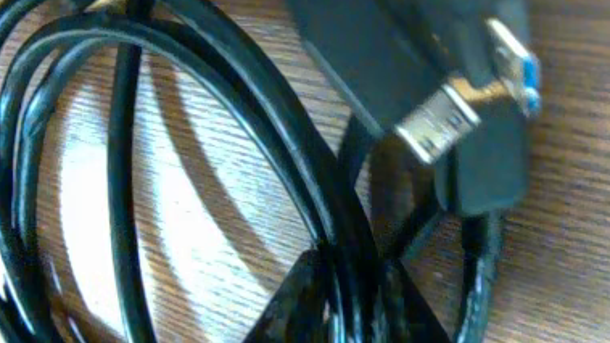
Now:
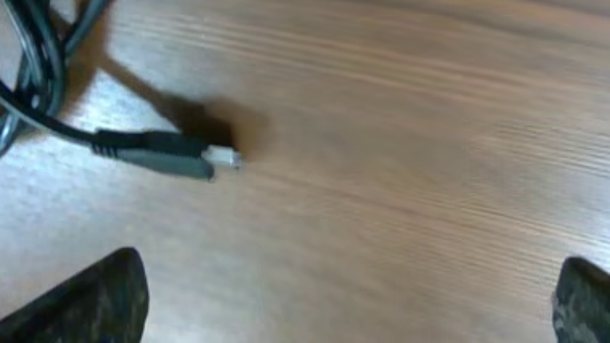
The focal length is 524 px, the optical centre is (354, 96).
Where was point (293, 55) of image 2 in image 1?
hidden
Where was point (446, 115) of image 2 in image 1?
out of view
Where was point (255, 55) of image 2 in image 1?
[324, 103]
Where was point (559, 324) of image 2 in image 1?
on the gripper
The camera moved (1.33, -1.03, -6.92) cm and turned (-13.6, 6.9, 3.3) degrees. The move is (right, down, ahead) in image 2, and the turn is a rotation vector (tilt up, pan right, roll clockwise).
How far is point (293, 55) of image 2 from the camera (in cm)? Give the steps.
In image 1: hidden, so can't triangulate
Depth by eye ~ 17.2 cm
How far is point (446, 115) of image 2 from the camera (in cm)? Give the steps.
In image 1: out of view, so can't triangulate
Depth by eye ~ 16.3 cm
